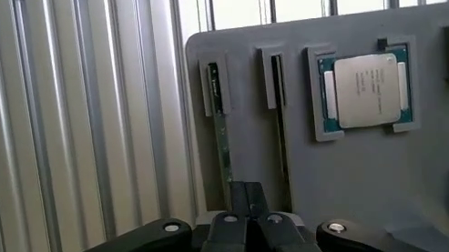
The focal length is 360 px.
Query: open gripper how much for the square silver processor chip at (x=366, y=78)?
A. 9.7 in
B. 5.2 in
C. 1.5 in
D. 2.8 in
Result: C. 1.5 in
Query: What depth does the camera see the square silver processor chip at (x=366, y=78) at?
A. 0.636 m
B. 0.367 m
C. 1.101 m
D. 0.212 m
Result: D. 0.212 m
